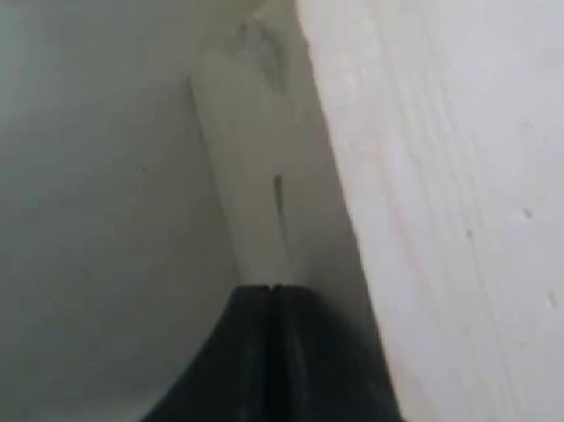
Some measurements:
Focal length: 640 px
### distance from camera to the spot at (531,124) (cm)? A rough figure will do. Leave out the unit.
11

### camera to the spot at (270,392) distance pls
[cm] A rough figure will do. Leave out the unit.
10

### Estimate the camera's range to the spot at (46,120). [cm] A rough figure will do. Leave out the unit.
15

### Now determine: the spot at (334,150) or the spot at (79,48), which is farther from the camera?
spot at (79,48)

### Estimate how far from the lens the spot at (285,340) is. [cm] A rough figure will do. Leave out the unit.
10

